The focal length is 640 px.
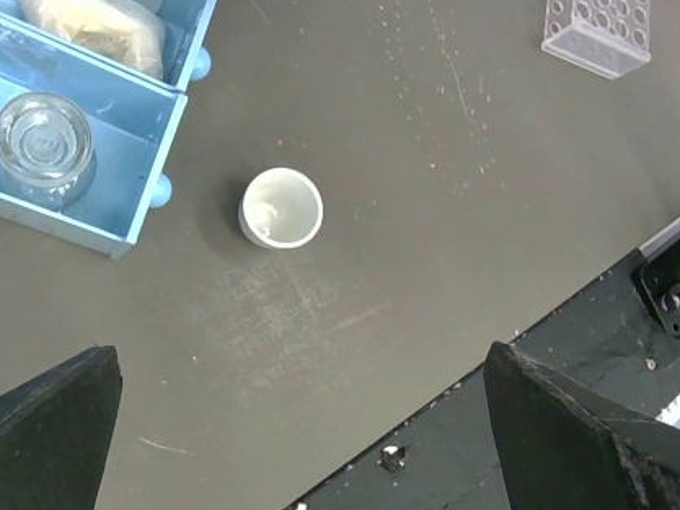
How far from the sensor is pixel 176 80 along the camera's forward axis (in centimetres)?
31.0

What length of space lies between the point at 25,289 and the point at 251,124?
164mm

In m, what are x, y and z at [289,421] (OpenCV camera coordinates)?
(-0.030, 0.099, 0.374)

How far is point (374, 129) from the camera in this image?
0.431 m

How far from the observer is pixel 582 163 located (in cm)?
51.1

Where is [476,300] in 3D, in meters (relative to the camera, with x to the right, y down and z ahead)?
(0.094, 0.032, 0.446)

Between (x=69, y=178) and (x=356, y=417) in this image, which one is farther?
(x=356, y=417)

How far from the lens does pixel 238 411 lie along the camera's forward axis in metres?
0.362

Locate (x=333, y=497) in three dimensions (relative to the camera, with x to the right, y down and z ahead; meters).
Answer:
(-0.004, 0.146, 0.377)

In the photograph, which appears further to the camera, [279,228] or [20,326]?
[279,228]

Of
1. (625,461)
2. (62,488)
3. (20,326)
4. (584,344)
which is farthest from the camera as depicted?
(584,344)

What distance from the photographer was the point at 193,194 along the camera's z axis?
0.370 meters

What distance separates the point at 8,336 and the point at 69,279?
0.138ft

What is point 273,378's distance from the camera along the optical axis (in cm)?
37.4

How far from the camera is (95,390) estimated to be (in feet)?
0.420

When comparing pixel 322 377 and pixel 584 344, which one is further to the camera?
pixel 584 344

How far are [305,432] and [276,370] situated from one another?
41 millimetres

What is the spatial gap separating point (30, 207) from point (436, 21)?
31.8 centimetres

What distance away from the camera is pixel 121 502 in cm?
32.6

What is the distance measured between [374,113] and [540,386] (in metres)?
0.338

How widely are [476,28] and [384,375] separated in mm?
266

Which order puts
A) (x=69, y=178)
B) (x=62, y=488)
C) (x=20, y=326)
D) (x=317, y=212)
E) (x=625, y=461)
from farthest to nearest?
(x=317, y=212) > (x=20, y=326) > (x=69, y=178) > (x=62, y=488) > (x=625, y=461)

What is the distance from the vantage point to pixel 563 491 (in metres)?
0.105
